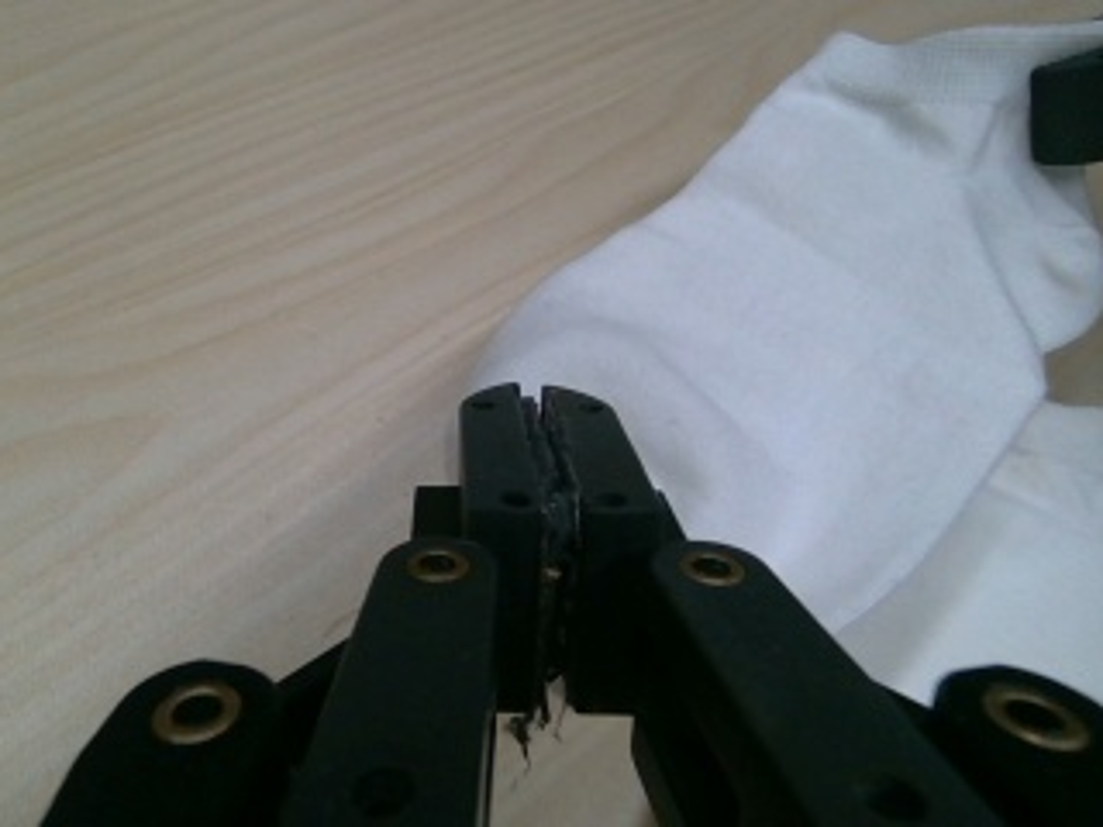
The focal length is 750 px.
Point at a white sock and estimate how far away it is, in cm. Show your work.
Location: (804, 325)
Edges: (725, 150), (1040, 372)
Apparent size = √((1040 − 725)² + (372 − 150)²) = 385 px
Actual size ≈ 7.7 cm
Distance from the camera = focal length × actual size ÷ apparent size = 750 × 7.7 ÷ 385 = 15.0 cm
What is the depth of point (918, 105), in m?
0.164
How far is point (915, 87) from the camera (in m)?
0.164
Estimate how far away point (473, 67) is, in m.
0.245
